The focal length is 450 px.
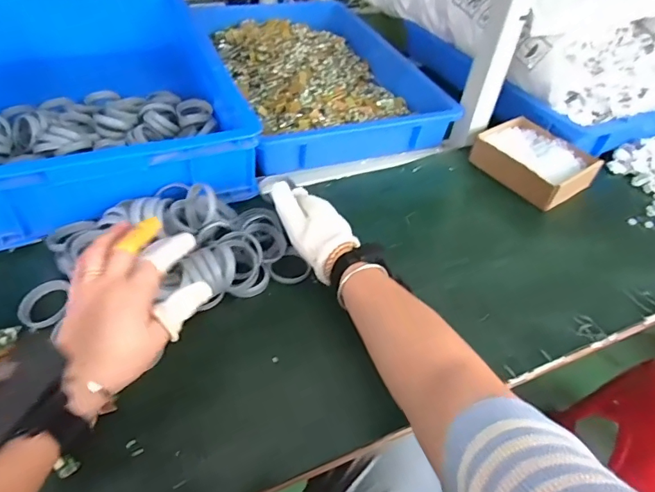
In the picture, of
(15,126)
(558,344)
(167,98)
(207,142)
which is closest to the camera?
(558,344)

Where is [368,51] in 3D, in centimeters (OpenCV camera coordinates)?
(9.6, -45.5, 106.5)

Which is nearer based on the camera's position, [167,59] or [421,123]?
[421,123]

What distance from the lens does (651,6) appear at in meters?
0.89

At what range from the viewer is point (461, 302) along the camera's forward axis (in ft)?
2.05

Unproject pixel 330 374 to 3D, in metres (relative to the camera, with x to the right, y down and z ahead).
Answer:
(0.003, 0.158, 0.558)

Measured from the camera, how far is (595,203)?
30.03 inches

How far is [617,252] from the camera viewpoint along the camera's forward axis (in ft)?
2.27

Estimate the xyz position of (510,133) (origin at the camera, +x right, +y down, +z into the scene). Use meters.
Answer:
(0.324, -0.198, 0.806)

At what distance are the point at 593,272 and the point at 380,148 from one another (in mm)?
388

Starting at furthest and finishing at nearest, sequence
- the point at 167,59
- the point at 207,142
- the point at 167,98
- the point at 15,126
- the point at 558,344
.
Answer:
the point at 167,59 > the point at 167,98 > the point at 15,126 > the point at 207,142 > the point at 558,344

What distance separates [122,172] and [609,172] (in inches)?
32.26

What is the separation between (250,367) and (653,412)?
0.80 m

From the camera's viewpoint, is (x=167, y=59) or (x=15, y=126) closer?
(x=15, y=126)

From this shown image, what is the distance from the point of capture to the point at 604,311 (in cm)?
59.7

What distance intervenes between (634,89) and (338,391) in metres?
0.79

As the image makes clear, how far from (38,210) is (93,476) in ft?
1.12

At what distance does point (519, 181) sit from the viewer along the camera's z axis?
29.25 inches

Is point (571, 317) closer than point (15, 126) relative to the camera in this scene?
Yes

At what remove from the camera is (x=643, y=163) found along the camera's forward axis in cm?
83.3

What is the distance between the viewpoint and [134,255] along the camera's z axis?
1.310 ft

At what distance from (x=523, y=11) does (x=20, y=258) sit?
79.7 cm

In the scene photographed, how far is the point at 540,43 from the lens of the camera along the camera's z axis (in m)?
0.79
